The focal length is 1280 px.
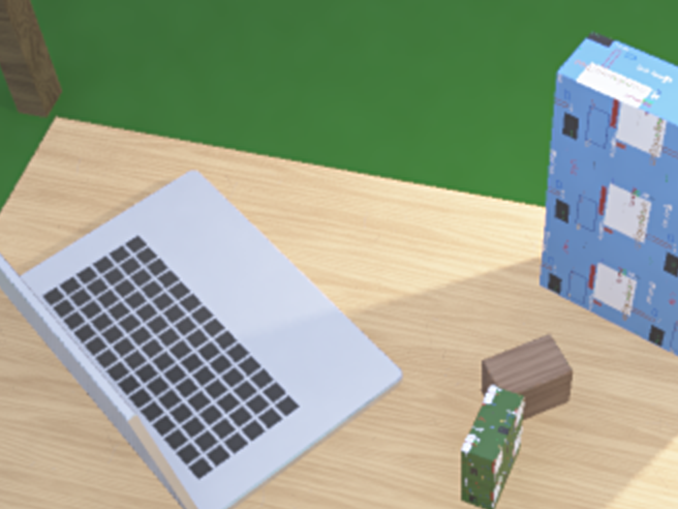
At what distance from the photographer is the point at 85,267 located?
49.75 inches

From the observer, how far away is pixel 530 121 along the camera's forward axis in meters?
2.272

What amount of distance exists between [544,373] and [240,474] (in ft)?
0.911

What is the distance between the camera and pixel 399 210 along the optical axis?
1294mm

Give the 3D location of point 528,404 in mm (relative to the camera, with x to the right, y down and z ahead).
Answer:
(166, 131, 1114)

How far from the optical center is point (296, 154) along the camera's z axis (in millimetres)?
2266

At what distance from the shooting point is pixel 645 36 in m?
2.381

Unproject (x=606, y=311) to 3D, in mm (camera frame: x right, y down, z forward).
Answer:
(249, 53, 1183)

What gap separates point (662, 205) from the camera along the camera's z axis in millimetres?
1031

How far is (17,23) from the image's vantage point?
2.201 metres

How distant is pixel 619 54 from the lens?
3.302 feet

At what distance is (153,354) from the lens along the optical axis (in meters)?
1.194

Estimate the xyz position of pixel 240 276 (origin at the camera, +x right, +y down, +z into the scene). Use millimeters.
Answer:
(-94, 21, 1243)
